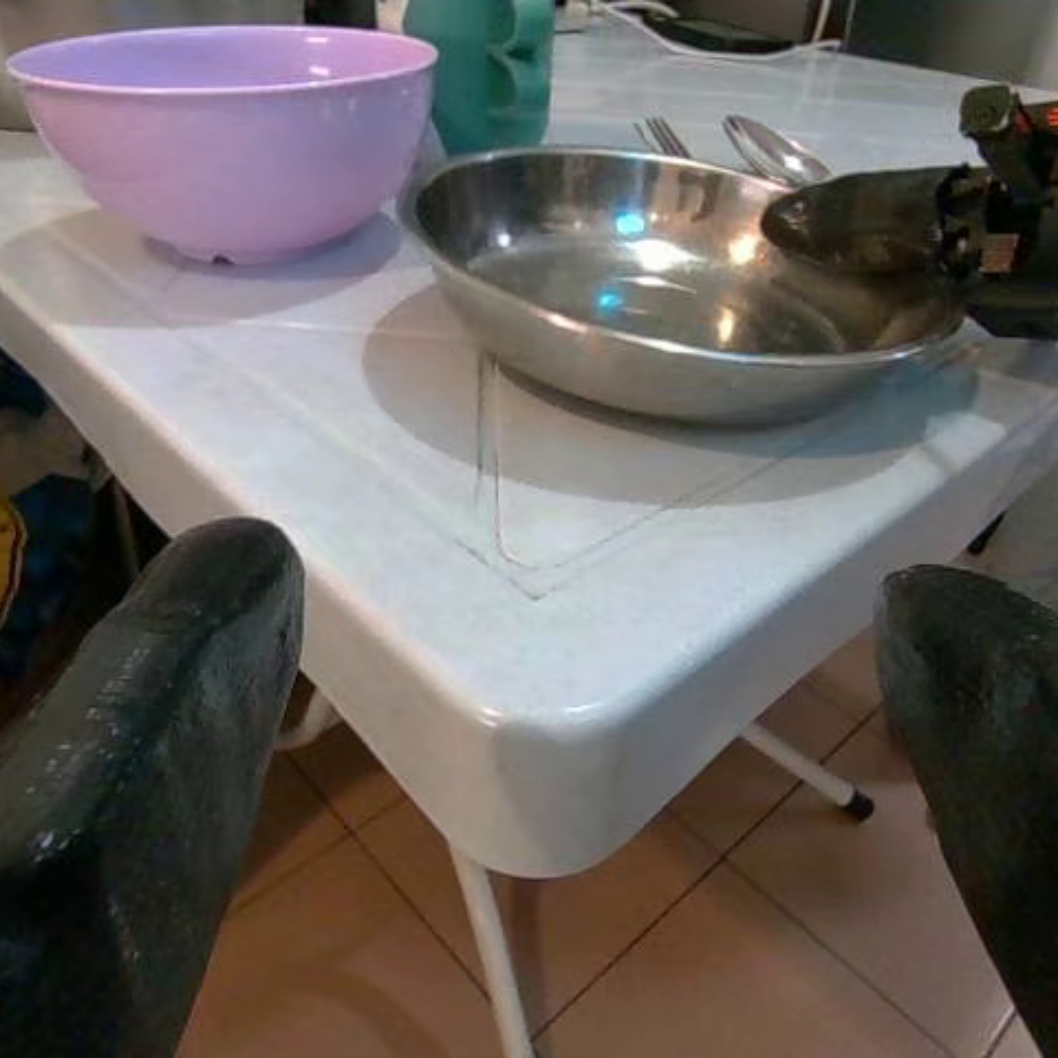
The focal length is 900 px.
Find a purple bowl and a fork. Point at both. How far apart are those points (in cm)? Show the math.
Purple bowl: at (243, 144), depth ≈ 27.7 cm
Fork: at (655, 131), depth ≈ 41.7 cm
Gap in the image plane ≈ 16.1 cm
Depth gap = 41.7 - 27.7 = 14.0 cm
Straight-line distance = sqrt(gap in the image plane^2 + depth gap^2) = sqrt(16.1^2 + 14.0^2) = 21.3 cm
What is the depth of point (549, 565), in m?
0.193
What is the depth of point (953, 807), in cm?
8.3
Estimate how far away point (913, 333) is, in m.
0.252
